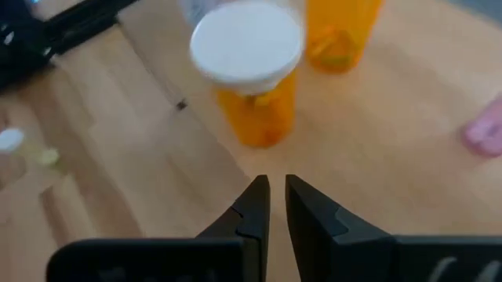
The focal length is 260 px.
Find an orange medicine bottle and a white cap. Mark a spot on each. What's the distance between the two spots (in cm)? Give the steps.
Orange medicine bottle: at (246, 42), depth ≈ 9.1 cm
White cap: at (11, 135), depth ≈ 28.1 cm
Gap across the image ≈ 27.1 cm
Depth gap = 28.1 - 9.1 = 19.0 cm
Straight-line distance = √(gap across the image² + depth gap²) = √(27.1² + 19.0²) = 33.1 cm
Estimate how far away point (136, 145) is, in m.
0.328
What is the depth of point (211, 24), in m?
0.096
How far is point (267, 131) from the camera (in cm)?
13.5
